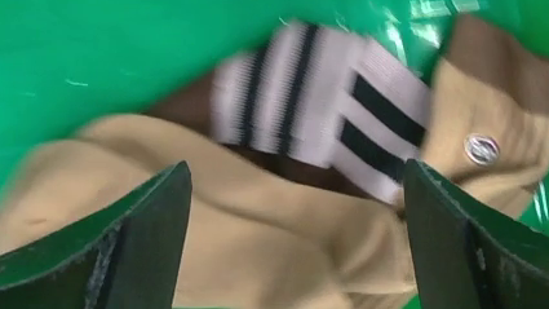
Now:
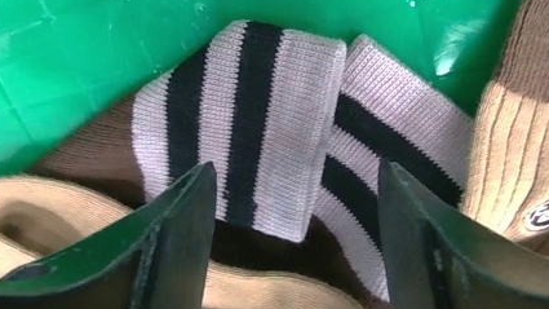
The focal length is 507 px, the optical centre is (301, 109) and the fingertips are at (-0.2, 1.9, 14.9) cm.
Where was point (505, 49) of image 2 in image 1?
[450, 48]
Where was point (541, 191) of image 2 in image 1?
[473, 133]
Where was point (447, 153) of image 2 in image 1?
[415, 109]
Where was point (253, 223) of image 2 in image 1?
[293, 152]
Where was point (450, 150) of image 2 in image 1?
[417, 107]
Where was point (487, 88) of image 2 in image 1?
[438, 70]
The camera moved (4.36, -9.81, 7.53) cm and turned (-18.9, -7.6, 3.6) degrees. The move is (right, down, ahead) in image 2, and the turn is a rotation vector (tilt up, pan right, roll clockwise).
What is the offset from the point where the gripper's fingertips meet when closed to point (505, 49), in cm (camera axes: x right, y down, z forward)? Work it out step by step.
In image 1: (450, 48)
Lens distortion: small
With the camera's turn undone = (450, 48) rotated by (18.9, 7.6, -3.6) degrees = (538, -158)
Parallax in y = -158 - 49 = -207 px
Pixels from centre = -158 - 109 = -267 px
Depth = (focal length × move down - pixels from centre × move ahead) / parallax = (507 × (-9.81) - (-267) × 7.53) / (-207) = (-4973.67 - (-2010.51)) / (-207) = -2963.16 / (-207) = 14.3 cm
Right of the camera = (x - centre x) × depth / focal length = (505 - 301) × 14.3 / 507 = 5.8 cm
Down from the camera = (y - centre y) × depth / focal length = (49 - 109) × 14.3 / 507 = -1.7 cm
Offset = (right, down, depth) - fingertips = (5.8, -1.7, 14.3) - (-0.2, 1.9, 14.9) = (6.0, -3.6, -0.6) cm
Would closing now pinch that exact spot? no
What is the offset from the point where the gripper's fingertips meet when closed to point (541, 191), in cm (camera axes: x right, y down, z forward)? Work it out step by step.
In image 1: (473, 133)
Lens distortion: small
With the camera's turn undone = (473, 133) rotated by (18.9, 7.6, -3.6) degrees = (558, -57)
Parallax in y = -57 - 191 = -248 px
Pixels from centre = -57 - 109 = -166 px
Depth = (focal length × move down - pixels from centre × move ahead) / parallax = (507 × (-9.81) - (-166) × 7.53) / (-248) = (-4973.67 - (-1249.98)) / (-248) = -3723.69 / (-248) = 15.0 cm
Right of the camera = (x - centre x) × depth / focal length = (541 - 301) × 15.0 / 507 = 7.1 cm
Down from the camera = (y - centre y) × depth / focal length = (191 - 109) × 15.0 / 507 = 2.4 cm
Offset = (right, down, depth) - fingertips = (7.1, 2.4, 15.0) - (-0.2, 1.9, 14.9) = (7.3, 0.5, 0.1) cm
Would closing now pinch that exact spot? no
